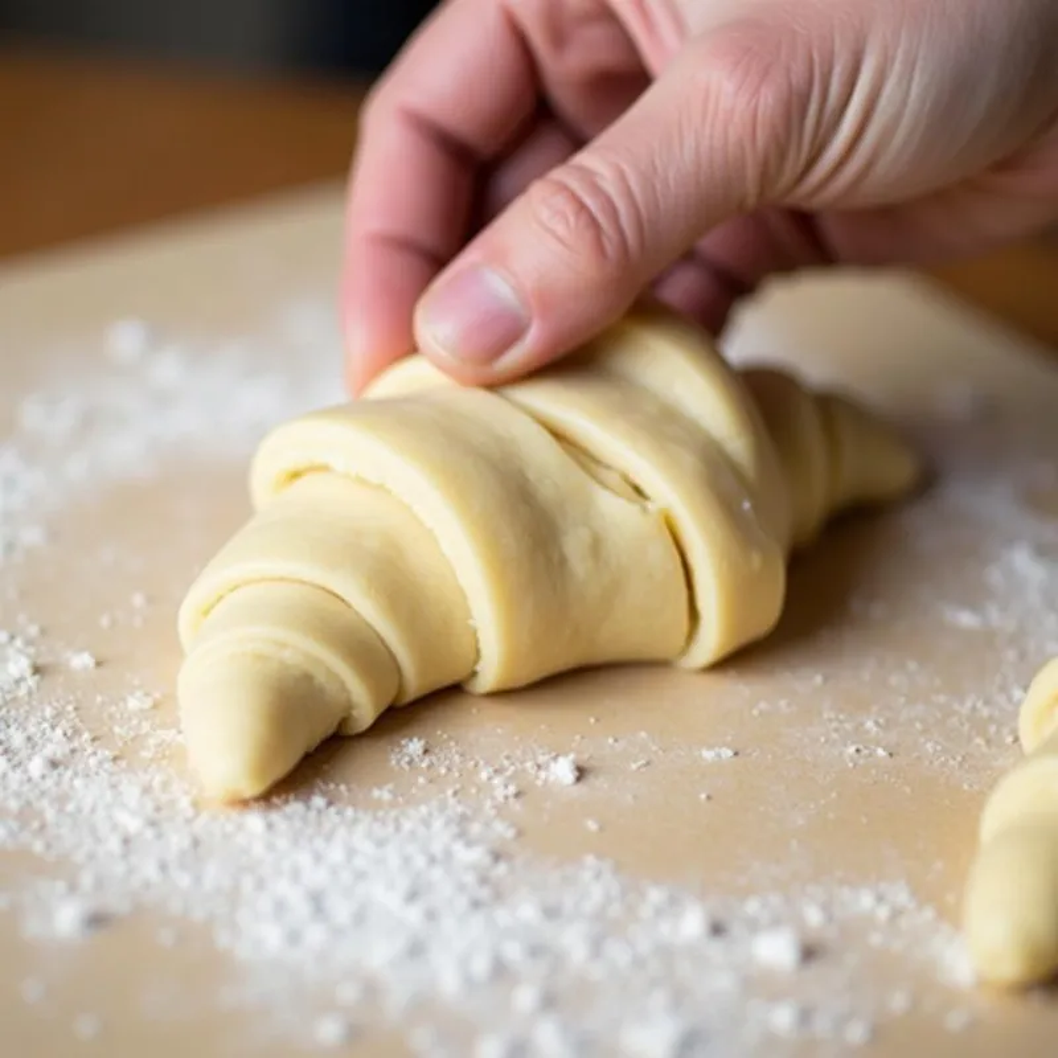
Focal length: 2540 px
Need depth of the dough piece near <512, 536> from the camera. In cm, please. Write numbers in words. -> Forty centimetres.
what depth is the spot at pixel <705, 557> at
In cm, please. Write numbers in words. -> Forty-one centimetres.
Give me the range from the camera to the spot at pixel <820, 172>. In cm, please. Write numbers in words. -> Forty-three centimetres.
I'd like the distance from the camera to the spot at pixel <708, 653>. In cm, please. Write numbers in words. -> Forty-one centimetres.
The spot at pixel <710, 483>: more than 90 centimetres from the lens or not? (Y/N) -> N.
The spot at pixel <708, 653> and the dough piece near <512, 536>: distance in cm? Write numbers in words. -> Four centimetres.
